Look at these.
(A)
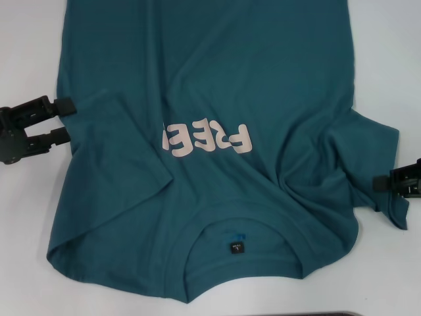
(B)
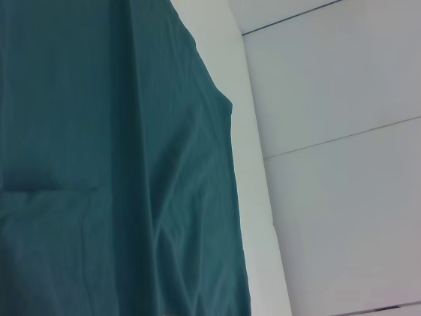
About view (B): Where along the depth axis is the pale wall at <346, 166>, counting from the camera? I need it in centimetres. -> 103.1 cm, roughly.
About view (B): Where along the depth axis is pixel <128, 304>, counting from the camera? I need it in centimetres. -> That's 31.3 cm.
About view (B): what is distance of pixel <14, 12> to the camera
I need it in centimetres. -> I'd say 28.3 cm.
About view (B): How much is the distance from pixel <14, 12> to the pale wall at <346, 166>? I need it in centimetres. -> They're about 86.7 cm apart.
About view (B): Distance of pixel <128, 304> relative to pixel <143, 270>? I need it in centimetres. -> Roughly 2.7 cm.
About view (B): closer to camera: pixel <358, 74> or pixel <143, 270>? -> I'd say pixel <143, 270>.
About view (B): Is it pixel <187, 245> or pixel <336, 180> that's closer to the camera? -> Looks like pixel <187, 245>.
